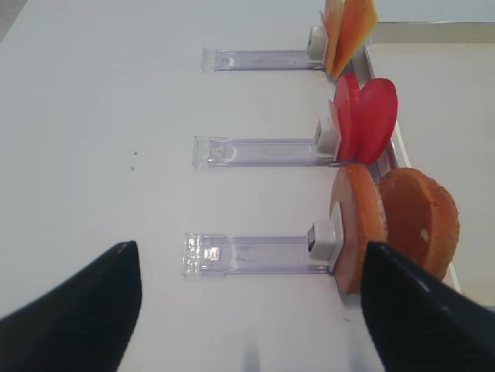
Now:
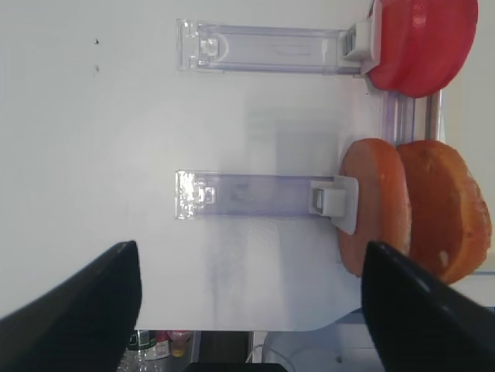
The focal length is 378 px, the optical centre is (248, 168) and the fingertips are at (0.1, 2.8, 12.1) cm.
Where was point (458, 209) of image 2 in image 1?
[421, 191]
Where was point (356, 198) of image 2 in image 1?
[340, 216]
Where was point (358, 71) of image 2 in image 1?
[331, 160]
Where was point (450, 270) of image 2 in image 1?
[432, 242]
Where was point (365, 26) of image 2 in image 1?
[326, 118]
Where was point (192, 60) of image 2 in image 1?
[204, 159]
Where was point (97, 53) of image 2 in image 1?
[133, 159]
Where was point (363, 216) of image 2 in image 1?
[348, 230]
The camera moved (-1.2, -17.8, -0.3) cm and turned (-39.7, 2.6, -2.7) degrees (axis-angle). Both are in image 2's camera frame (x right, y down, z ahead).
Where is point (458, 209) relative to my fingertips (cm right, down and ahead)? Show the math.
Same point in image 1: (421, 191)
Lens distortion: small
Without the rotation = (421, 191) rotated by (39.7, -2.6, 2.7) degrees = (442, -95)
Parallax in y = -95 − 209 = -304 px
Pixels from centre = -95 − 168 = -263 px
Depth = (focal length × move down − pixels from centre × move ahead) / parallax = (378 × (-17.8) − (-263) × (-0.3)) / (-304) = (-6728.4 − 78.9) / (-304) = -6807.3 / (-304) = 22.4 cm
Right of the camera = (x − centre x) × depth / focal length = (458 − 248) × 22.4 / 378 = 12.4 cm
Down from the camera = (y − centre y) × depth / focal length = (209 − 168) × 22.4 / 378 = 2.4 cm
Offset = (right, down, depth) − fingertips = (12.4, 2.4, 22.4) − (0.1, 2.8, 12.1) = (12.3, -0.4, 10.3) cm
Between the fingers? no
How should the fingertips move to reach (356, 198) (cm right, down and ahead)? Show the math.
Same point in image 1: (340, 216)
Lens distortion: small
Without the rotation = (340, 216) rotated by (39.7, -2.6, 2.7) degrees = (340, -66)
Parallax in y = -66 − 198 = -264 px
Pixels from centre = -66 − 168 = -234 px
Depth = (focal length × move down − pixels from centre × move ahead) / parallax = (378 × (-17.8) − (-234) × (-0.3)) / (-264) = (-6728.4 − 70.2) / (-264) = -6798.6 / (-264) = 25.8 cm
Right of the camera = (x − centre x) × depth / focal length = (356 − 248) × 25.8 / 378 = 7.4 cm
Down from the camera = (y − centre y) × depth / focal length = (198 − 168) × 25.8 / 378 = 2.0 cm
Offset = (right, down, depth) − fingertips = (7.4, 2.0, 25.8) − (0.1, 2.8, 12.1) = (7.3, -0.8, 13.7) cm
Between the fingers? no
